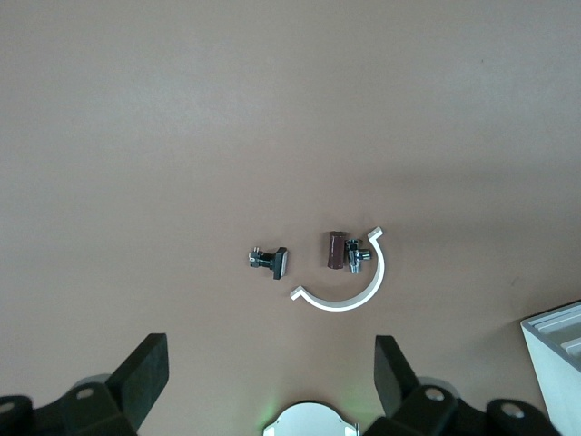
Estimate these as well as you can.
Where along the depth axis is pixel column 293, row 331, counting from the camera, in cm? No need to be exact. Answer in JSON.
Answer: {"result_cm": 67}
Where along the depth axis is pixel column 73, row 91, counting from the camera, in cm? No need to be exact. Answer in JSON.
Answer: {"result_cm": 57}
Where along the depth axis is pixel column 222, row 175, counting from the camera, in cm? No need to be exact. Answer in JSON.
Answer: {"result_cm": 60}
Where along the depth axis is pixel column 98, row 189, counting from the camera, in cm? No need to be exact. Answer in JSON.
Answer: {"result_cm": 61}
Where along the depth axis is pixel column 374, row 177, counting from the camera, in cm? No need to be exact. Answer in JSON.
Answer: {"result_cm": 59}
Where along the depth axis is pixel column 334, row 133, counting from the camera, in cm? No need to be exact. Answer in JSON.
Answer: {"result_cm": 57}
